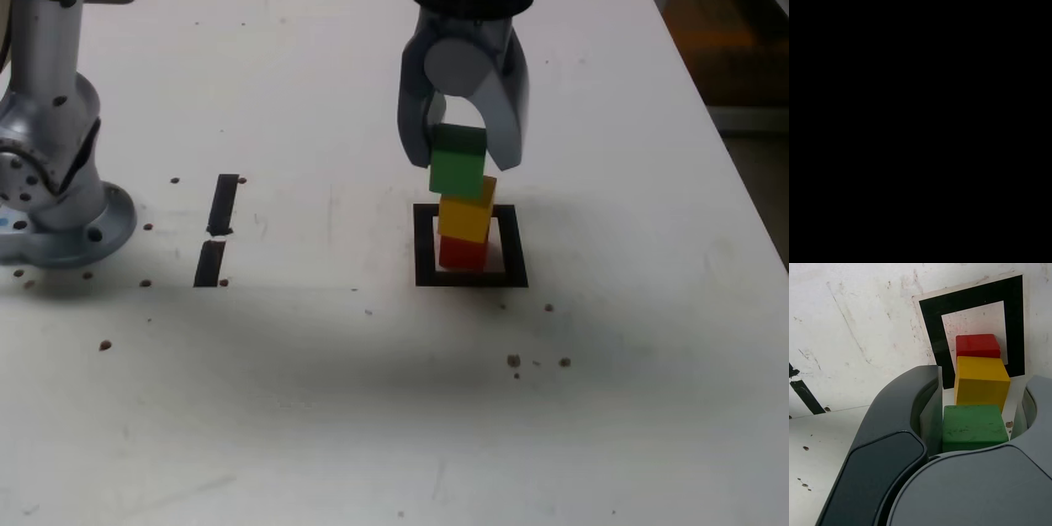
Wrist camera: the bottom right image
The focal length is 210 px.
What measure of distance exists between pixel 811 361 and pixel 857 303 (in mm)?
96

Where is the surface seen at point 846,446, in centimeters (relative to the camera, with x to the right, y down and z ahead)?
(-11.9, 8.4, 35.1)

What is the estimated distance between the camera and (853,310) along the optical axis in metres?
0.220

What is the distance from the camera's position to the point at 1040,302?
19.5cm

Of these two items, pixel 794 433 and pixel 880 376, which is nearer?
pixel 880 376

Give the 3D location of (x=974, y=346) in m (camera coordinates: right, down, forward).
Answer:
(0.051, -0.045, 0.198)

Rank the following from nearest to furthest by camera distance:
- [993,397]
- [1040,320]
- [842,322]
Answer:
1. [993,397]
2. [1040,320]
3. [842,322]

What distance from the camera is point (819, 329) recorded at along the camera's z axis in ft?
0.775

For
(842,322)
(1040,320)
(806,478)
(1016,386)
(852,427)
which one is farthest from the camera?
(806,478)

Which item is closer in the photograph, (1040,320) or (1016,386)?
(1040,320)

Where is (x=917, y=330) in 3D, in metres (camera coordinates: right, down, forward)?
(-0.003, -0.067, 0.225)

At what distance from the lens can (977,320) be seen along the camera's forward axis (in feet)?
0.694

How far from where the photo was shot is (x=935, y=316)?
0.215 metres

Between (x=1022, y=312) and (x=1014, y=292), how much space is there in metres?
0.022

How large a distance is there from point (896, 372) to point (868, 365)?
3.4cm

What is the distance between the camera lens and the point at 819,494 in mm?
450

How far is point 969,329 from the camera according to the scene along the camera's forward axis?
8.57 inches

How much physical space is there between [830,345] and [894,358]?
2.86 inches

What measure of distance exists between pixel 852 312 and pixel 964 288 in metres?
0.113

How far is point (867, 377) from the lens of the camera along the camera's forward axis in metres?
0.267

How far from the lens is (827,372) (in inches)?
10.59

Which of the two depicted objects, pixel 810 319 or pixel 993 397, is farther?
pixel 810 319

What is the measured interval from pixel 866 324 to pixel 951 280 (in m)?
0.096
